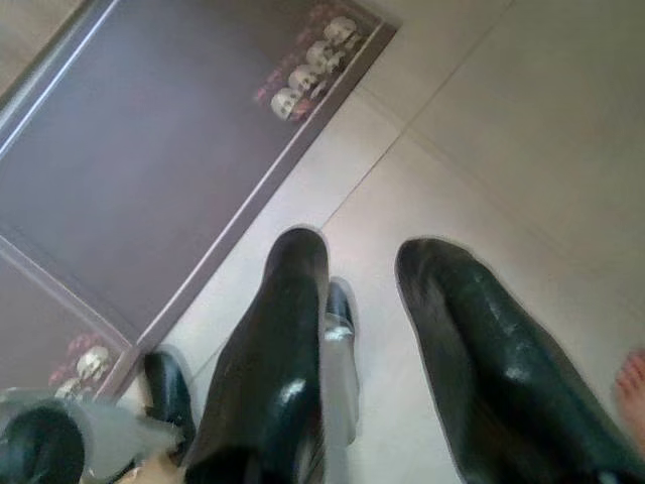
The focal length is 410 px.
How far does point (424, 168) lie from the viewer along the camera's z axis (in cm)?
64.5

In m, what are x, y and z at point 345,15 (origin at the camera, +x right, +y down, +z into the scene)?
(0.038, -0.364, 0.671)

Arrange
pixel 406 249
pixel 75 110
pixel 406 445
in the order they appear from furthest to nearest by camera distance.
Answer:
pixel 75 110 → pixel 406 445 → pixel 406 249

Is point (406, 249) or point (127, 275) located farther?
point (127, 275)

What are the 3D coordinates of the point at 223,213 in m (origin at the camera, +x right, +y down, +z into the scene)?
(-0.161, -0.039, 0.669)

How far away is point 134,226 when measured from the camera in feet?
2.202

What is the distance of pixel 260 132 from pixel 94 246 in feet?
1.086

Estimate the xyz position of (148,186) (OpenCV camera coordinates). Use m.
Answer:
(-0.287, -0.085, 0.676)

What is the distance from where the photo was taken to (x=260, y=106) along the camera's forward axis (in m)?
0.674

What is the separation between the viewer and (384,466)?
0.620 m

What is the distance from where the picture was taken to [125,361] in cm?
69.2

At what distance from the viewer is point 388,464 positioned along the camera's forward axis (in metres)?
0.619

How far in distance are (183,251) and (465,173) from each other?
464 mm

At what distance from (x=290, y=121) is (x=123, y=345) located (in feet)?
1.478

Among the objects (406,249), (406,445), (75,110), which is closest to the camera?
(406,249)

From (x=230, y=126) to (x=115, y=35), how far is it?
10.36 inches

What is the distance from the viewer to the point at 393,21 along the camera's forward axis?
66.3 cm

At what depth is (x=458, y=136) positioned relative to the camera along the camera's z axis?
0.643 metres

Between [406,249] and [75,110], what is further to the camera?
[75,110]

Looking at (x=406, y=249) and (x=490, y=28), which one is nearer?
(x=406, y=249)

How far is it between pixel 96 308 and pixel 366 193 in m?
0.475

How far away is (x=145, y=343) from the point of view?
689mm

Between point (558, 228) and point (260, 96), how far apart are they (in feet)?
1.674
